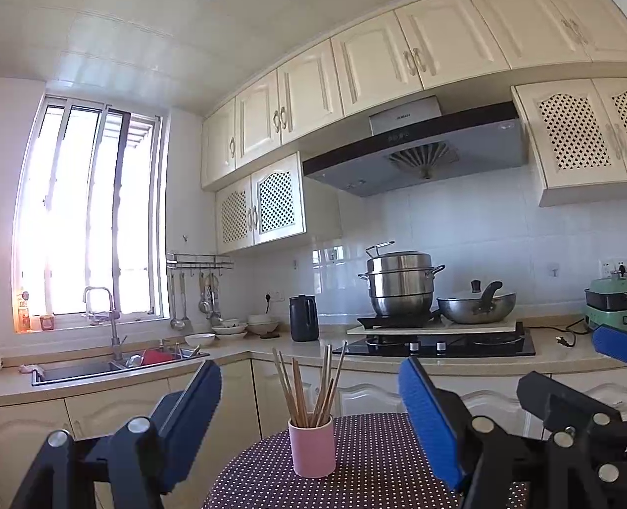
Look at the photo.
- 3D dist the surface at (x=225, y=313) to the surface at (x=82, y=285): 95 centimeters
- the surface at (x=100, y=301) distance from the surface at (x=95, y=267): 20 centimeters
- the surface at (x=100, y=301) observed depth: 135 centimeters
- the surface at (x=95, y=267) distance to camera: 139 centimeters
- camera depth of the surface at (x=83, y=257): 134 centimeters
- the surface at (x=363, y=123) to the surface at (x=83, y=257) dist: 160 centimeters
